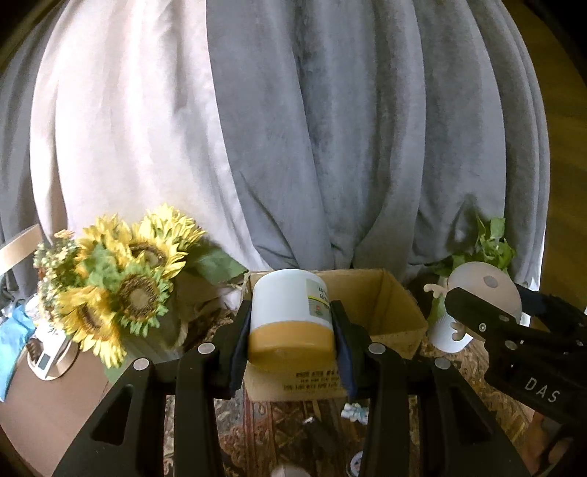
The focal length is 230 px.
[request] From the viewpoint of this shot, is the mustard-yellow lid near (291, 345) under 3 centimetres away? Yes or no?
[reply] No
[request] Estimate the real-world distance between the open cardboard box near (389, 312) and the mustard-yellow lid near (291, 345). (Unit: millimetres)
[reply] Approximately 313 millimetres
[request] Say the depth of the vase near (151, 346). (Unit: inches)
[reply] Approximately 9.8 inches
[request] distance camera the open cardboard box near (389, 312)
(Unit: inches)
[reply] Approximately 13.3 inches
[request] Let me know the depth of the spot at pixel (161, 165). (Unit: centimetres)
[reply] Approximately 29.4 centimetres
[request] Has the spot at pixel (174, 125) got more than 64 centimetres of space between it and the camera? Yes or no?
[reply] No
